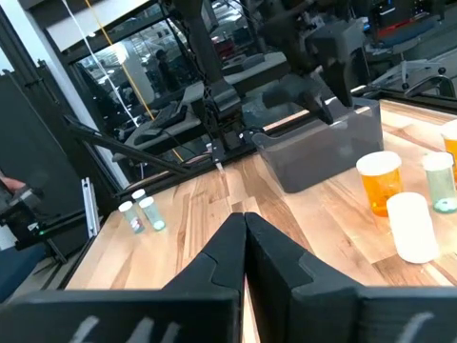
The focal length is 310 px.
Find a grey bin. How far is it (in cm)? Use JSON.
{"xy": [307, 155], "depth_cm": 46.8}
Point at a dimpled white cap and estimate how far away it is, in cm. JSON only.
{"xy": [126, 206], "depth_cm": 59.4}
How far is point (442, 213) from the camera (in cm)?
32.6
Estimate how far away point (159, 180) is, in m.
0.802
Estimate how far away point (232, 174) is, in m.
0.671
